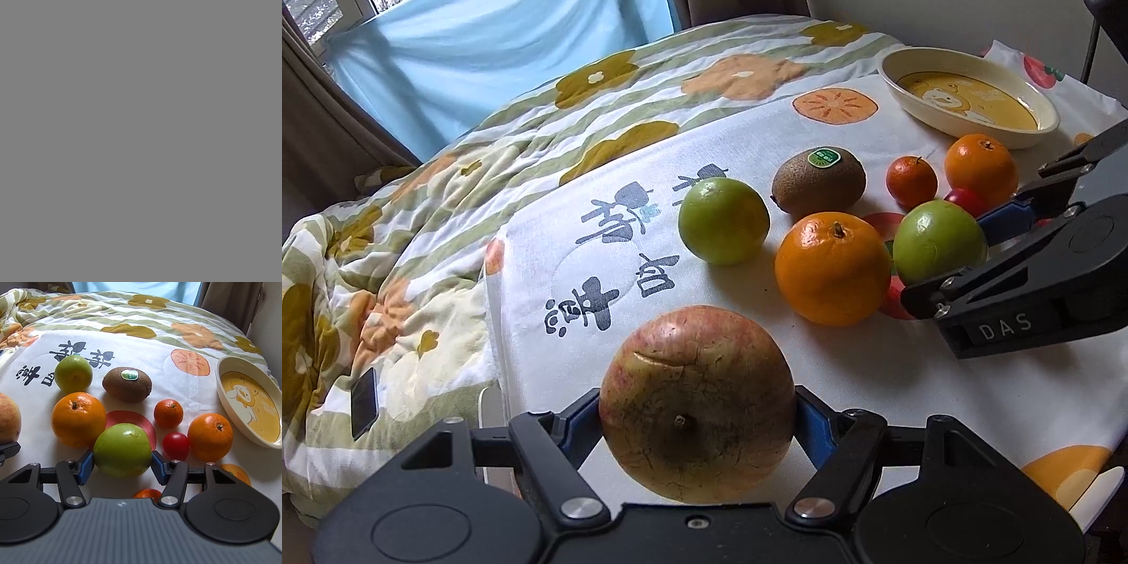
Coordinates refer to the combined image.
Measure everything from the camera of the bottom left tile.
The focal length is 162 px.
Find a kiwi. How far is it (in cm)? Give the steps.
Location: (126, 387)
Opposite edges: (103, 378), (151, 390)
Size in the image = √((151 − 103)² + (390 − 378)²) = 49 px
Real size ≈ 6.4 cm
Distance from the camera = focal length × real size ÷ size in the image = 162 × 6.4 ÷ 49 = 21.2 cm
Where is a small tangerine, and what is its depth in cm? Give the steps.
Location: (168, 413)
Opposite edges: (153, 413), (183, 413)
Size in the image = 183 − 153 = 30 px
Real size ≈ 3.6 cm
Distance from the camera = focal length × real size ÷ size in the image = 162 × 3.6 ÷ 30 = 19.4 cm
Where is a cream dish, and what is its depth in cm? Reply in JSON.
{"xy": [227, 403], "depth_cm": 18.6}
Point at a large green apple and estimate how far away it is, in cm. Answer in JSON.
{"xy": [122, 450], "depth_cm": 11.9}
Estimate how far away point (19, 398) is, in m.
0.22
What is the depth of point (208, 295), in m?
0.91
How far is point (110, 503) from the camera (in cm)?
5.6
